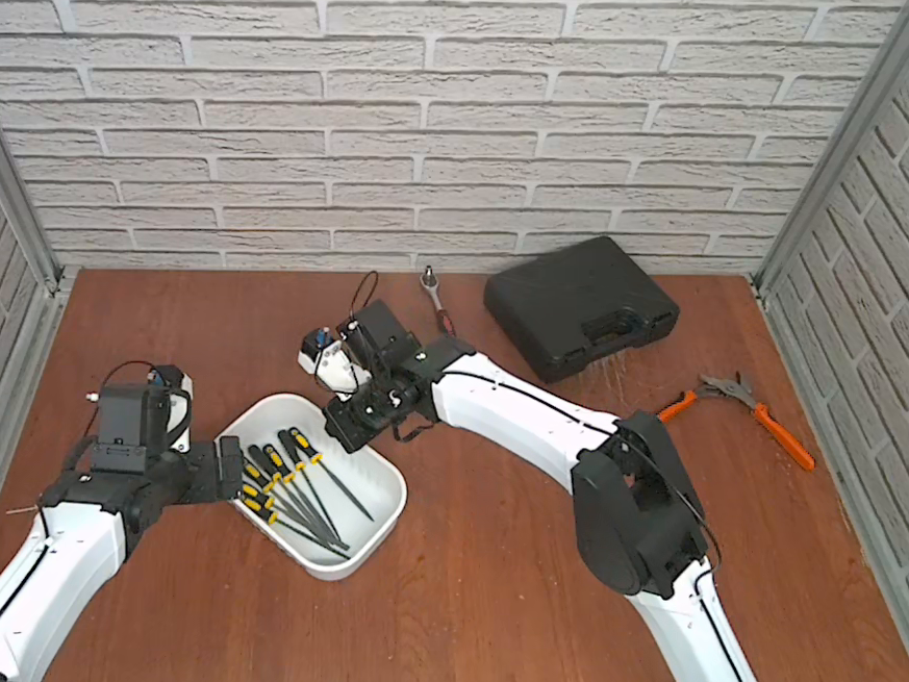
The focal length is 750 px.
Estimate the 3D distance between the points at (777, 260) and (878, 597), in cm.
53.5
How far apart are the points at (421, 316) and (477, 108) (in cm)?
31.4
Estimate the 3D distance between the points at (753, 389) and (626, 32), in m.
0.530
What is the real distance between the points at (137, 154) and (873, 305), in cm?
104.3
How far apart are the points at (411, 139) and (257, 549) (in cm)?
60.2
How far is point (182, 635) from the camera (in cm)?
86.9
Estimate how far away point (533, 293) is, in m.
1.157
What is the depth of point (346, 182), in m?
1.136
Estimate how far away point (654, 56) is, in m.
0.982
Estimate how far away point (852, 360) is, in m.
1.059
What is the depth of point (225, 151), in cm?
109.0
